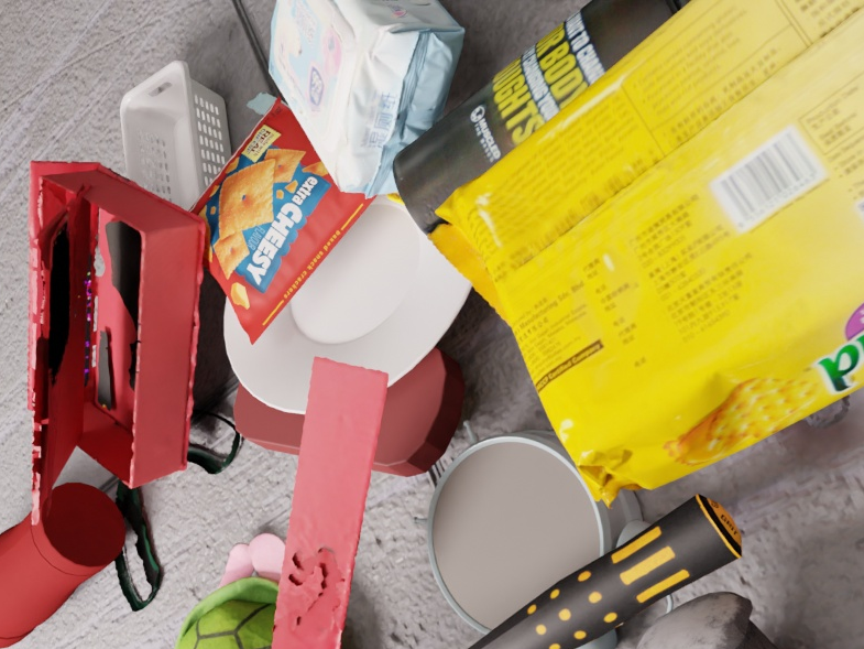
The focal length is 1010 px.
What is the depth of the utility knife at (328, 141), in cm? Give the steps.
Edges: (247, 104), (397, 100)
Physical span parallel to the image plane ≈ 10.5 cm
Span in pixels = √((397 - 247)² + (104 - 100)²) = 150 px
Distance = focal length × physical span / span in pixels = 1010 × 10.5 / 150 = 70.7 cm
